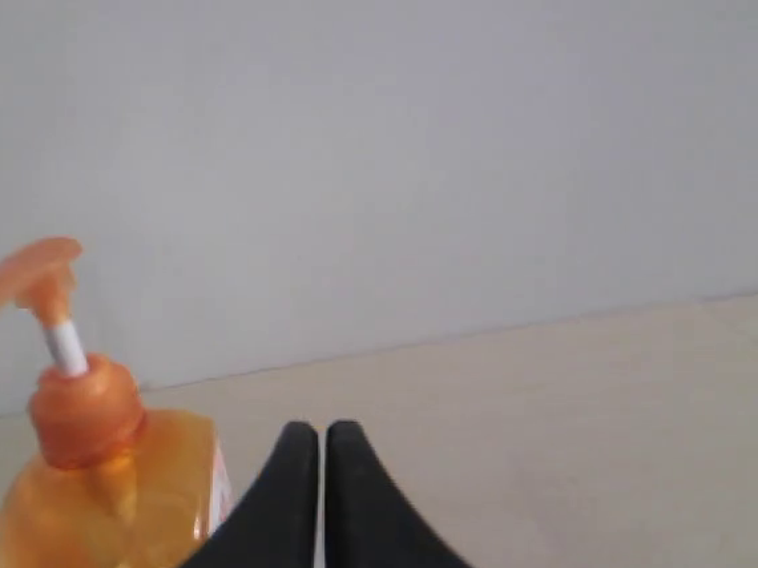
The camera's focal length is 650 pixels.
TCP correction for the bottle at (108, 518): 2.9 inches left and 3.1 inches down
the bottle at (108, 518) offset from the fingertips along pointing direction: 3.3 inches
